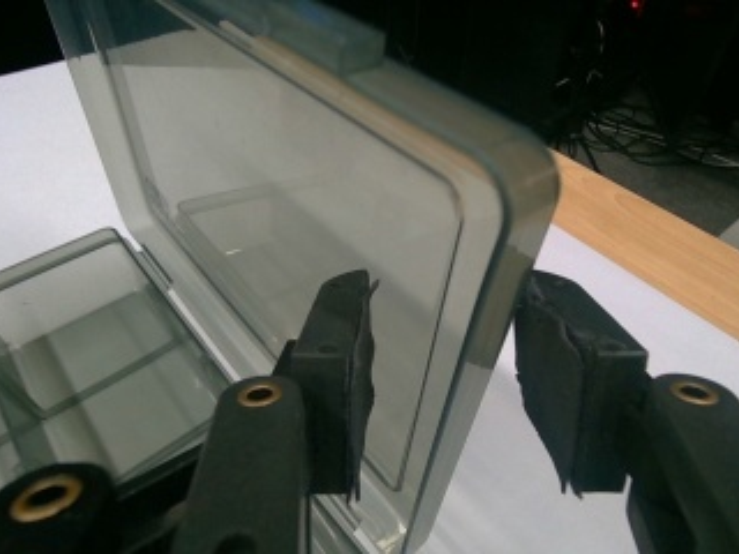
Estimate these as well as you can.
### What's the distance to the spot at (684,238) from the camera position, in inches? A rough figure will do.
approx. 13 inches

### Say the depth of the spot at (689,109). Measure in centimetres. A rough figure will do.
approx. 135 centimetres

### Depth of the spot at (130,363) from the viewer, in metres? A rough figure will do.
approx. 0.24 metres

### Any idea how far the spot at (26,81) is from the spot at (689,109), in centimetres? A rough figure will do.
approx. 153 centimetres

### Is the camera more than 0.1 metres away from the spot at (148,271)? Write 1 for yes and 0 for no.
1

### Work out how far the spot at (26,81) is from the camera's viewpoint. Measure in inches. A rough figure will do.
approx. 17 inches

